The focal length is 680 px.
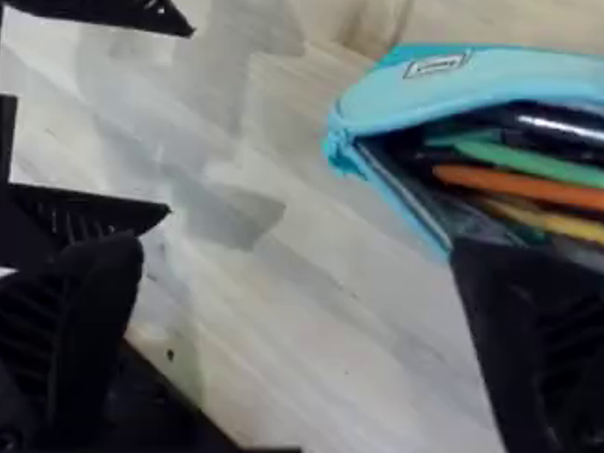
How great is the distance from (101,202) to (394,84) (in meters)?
0.17

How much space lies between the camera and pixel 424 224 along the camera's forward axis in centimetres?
32.1

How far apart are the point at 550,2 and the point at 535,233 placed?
12.4 centimetres

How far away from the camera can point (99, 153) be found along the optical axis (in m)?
0.57

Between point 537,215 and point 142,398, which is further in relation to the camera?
point 142,398

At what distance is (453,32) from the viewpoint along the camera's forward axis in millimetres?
393

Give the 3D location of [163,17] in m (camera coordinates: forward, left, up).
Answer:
(0.359, 0.074, 0.112)

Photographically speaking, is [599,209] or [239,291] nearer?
[599,209]

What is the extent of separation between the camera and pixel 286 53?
0.46 metres

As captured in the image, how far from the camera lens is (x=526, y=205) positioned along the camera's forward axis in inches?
13.72

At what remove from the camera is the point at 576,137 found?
1.058 feet

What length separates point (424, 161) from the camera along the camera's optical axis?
0.36 metres

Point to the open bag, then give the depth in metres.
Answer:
[582,155], 0.327 metres

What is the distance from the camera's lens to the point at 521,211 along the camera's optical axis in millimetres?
350

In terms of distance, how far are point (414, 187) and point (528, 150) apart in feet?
0.20

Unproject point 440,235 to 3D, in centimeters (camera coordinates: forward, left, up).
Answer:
(31.8, -6.4, -0.4)

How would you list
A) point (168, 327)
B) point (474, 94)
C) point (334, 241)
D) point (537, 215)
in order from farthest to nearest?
point (168, 327), point (334, 241), point (537, 215), point (474, 94)

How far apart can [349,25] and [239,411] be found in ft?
0.93
